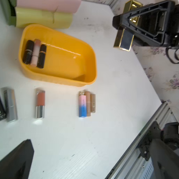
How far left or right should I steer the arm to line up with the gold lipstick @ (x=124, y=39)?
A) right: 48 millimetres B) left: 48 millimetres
A) right: 48 millimetres
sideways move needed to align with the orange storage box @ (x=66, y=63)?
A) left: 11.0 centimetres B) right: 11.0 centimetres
A) left: 11.0 centimetres
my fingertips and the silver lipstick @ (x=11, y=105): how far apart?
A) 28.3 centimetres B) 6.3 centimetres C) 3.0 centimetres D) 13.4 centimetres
A) 28.3 centimetres
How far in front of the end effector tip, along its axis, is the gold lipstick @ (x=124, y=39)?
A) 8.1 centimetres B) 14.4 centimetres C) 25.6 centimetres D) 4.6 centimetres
B) 14.4 centimetres
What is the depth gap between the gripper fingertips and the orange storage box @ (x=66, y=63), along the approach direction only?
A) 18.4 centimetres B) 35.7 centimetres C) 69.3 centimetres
B) 35.7 centimetres
